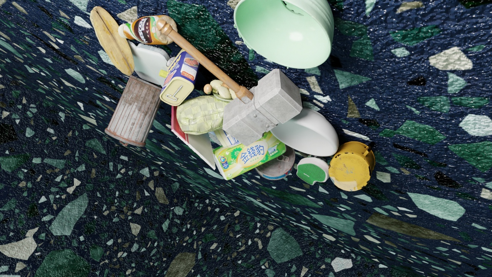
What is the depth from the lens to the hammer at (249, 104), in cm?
70.4
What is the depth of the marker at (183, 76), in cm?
96.6
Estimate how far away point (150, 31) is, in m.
0.75
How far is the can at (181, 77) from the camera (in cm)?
84.2
